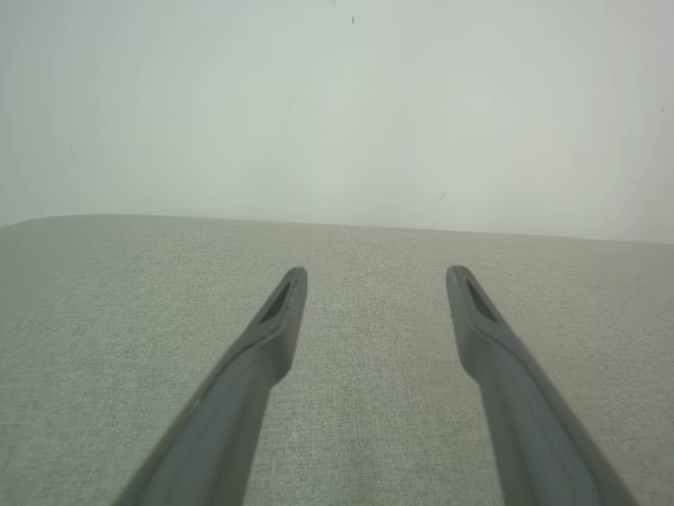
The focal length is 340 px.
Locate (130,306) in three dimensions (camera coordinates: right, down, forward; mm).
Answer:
(-162, 43, 280)

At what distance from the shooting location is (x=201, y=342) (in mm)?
247

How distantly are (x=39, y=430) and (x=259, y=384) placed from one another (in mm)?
197

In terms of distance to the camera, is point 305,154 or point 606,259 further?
point 305,154

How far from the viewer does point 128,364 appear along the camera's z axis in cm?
23.0

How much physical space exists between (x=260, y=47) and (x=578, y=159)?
0.58 meters

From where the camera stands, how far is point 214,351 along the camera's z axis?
0.788 ft

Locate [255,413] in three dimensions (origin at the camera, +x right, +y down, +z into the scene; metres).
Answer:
(-0.018, 0.035, 0.074)

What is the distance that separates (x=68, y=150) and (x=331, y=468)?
638 mm

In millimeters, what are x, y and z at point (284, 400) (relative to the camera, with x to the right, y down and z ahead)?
(-32, 90, 209)

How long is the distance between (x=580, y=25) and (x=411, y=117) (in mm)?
301

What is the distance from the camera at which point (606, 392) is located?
0.22 metres

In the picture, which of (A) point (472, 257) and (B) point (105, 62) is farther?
(B) point (105, 62)

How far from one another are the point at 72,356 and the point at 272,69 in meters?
0.46

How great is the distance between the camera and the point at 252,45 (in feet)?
1.68

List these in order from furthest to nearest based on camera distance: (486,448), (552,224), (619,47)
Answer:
(552,224)
(619,47)
(486,448)

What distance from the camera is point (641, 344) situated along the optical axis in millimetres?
261

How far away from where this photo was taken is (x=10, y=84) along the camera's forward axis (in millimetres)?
526

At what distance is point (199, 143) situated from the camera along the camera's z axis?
0.57m

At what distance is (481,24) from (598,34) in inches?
7.99

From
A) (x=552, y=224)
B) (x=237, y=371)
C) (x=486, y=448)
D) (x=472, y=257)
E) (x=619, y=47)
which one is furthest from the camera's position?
(x=552, y=224)

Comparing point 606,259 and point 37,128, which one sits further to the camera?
point 37,128

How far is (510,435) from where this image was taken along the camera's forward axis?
60 mm
